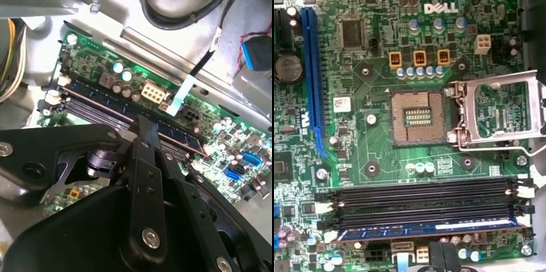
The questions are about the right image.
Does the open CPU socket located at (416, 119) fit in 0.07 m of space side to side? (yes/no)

yes

